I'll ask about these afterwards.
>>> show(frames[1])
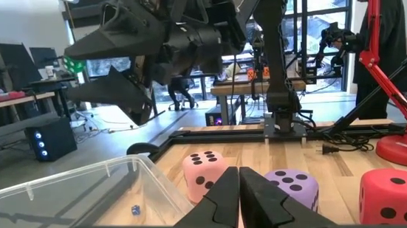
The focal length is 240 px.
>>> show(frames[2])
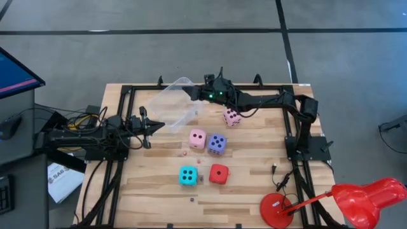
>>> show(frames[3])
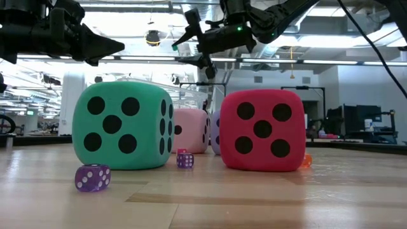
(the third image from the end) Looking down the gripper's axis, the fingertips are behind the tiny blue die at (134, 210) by 27 cm.
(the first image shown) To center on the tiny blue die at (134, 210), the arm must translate left.
